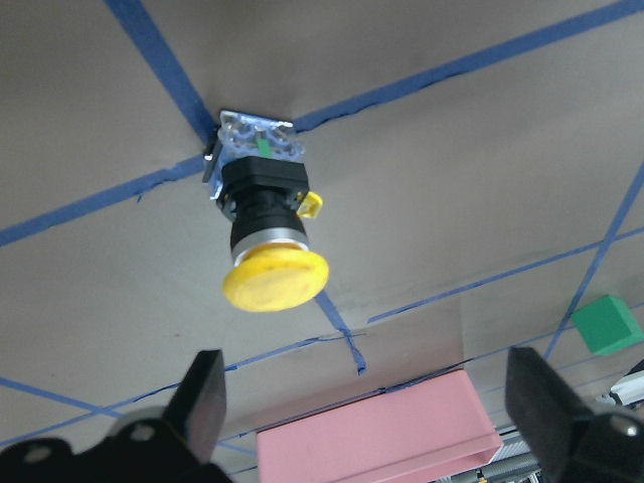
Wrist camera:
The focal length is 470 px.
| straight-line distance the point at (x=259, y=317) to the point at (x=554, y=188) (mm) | 226 |
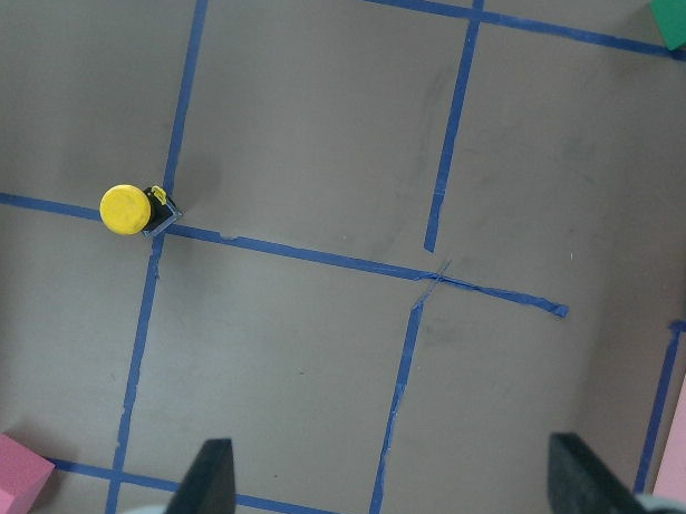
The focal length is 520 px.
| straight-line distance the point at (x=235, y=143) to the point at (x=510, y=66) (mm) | 255 |
